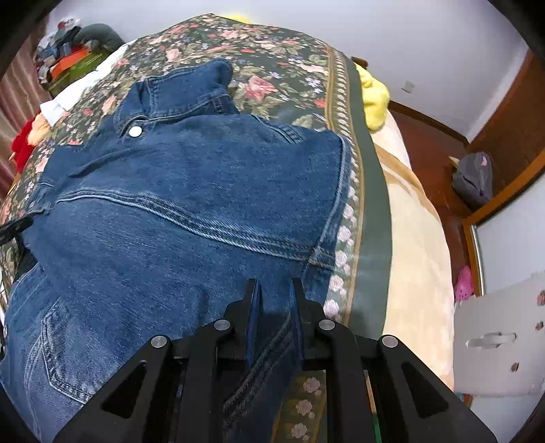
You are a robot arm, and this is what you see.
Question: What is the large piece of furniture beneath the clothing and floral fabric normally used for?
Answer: It looks like a bed, which is normally used for sleeping or resting.

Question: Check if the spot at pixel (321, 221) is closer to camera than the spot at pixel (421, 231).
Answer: yes

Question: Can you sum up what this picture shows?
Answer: A black gripper reaches over blue denim clothing spread on a floral-patterned cover, with a dark reddish-brown floor and a pale cabinet or door off to the right.

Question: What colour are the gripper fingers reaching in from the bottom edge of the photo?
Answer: The gripper fingers are black.

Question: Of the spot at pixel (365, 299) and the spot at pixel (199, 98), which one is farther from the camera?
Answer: the spot at pixel (199, 98)

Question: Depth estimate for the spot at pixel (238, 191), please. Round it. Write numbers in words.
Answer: thirteen centimetres

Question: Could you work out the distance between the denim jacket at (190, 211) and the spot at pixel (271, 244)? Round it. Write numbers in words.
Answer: six centimetres

